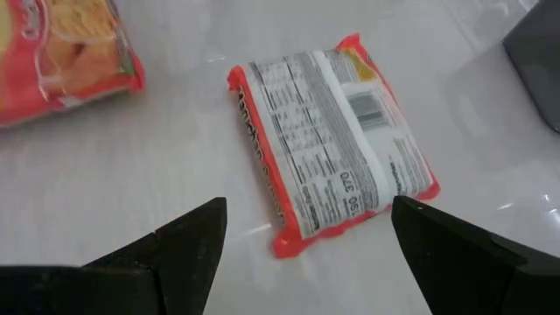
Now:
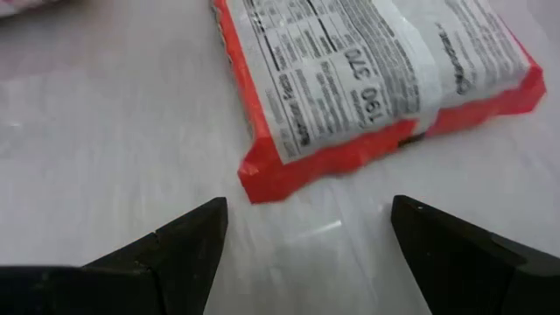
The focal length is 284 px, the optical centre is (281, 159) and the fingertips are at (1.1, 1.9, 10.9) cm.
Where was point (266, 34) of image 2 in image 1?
[292, 155]
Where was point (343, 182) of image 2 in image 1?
[329, 241]
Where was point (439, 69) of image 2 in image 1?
[389, 185]
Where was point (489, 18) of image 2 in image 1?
[415, 152]
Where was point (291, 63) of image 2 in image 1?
[309, 179]
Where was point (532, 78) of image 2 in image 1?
[433, 187]
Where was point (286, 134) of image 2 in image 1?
[307, 224]
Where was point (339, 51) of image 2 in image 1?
[336, 172]
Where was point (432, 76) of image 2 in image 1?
[385, 189]
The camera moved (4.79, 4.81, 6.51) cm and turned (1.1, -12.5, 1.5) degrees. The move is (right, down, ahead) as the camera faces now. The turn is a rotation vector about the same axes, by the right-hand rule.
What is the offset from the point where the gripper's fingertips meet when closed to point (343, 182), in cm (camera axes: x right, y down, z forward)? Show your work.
In image 1: (329, 241)
Lens distortion: small
With the camera's turn undone = (329, 241) rotated by (-1.1, 12.5, -1.5) degrees = (399, 250)
Disparity in y = 250 − 182 = 68 px
Pixels from centre = 250 − 159 = 91 px
Depth = (focal length × move down − pixels from centre × move ahead) / disparity = (284 × 4.81 − 91 × 6.51) / 68 = (1366.04 − 592.41) / 68 = 773.63 / 68 = 11.4 cm
Right of the camera = (x − centre x) × depth / focal length = (343 − 281) × 11.4 / 284 = 2.5 cm
Down from the camera = (y − centre y) × depth / focal length = (182 − 159) × 11.4 / 284 = 0.9 cm
Offset = (right, down, depth) − fingertips = (2.5, 0.9, 11.4) − (1.1, 1.9, 10.9) = (1.4, -1.0, 0.5) cm
Between the fingers? maybe
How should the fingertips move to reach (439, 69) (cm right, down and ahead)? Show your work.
In image 1: (389, 185)
Lens distortion: small
With the camera's turn undone = (389, 185) rotated by (-1.1, 12.5, -1.5) degrees = (469, 190)
Disparity in y = 190 − 69 = 121 px
Pixels from centre = 190 − 159 = 31 px
Depth = (focal length × move down − pixels from centre × move ahead) / disparity = (284 × 4.81 − 31 × 6.51) / 121 = (1366.04 − 201.81) / 121 = 1164.23 / 121 = 9.6 cm
Right of the camera = (x − centre x) × depth / focal length = (439 − 281) × 9.6 / 284 = 5.3 cm
Down from the camera = (y − centre y) × depth / focal length = (69 − 159) × 9.6 / 284 = -3.0 cm
Offset = (right, down, depth) − fingertips = (5.3, -3.0, 9.6) − (1.1, 1.9, 10.9) = (4.2, -4.9, -1.3) cm
Between the fingers? no
